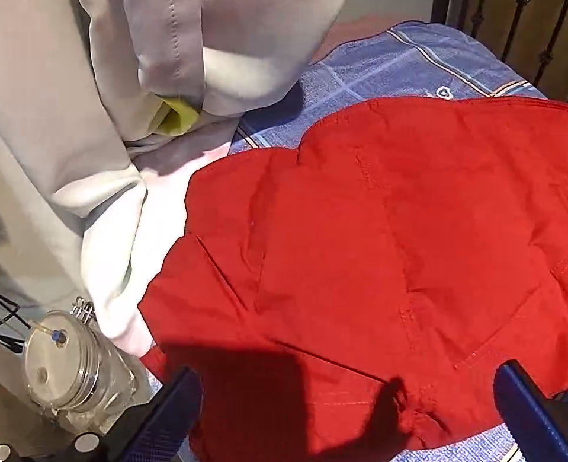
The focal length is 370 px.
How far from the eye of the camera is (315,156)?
0.253 m

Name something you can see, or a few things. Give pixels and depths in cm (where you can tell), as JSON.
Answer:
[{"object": "red garment", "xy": [409, 264], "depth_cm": 21.1}, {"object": "glass jar", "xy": [71, 365]}, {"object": "pale hanging cloth", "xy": [54, 69]}]

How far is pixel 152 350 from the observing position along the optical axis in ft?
0.918

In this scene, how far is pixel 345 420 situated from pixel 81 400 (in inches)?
10.76

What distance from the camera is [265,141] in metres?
0.460

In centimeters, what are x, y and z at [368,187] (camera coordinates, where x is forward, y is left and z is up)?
(23.8, -5.6, 2.9)

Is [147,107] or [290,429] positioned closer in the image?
[290,429]

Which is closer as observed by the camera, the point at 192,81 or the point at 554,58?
the point at 192,81

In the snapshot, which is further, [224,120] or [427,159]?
[224,120]

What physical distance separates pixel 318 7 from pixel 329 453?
0.352 metres

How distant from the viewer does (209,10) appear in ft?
0.844

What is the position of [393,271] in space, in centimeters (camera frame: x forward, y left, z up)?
(21.0, -6.5, -2.4)

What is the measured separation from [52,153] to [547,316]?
0.423 m

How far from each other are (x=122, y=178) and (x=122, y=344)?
0.596 feet

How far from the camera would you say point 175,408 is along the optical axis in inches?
3.51

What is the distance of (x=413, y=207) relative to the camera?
22.8cm

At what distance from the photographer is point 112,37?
0.238 metres

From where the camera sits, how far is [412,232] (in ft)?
0.722
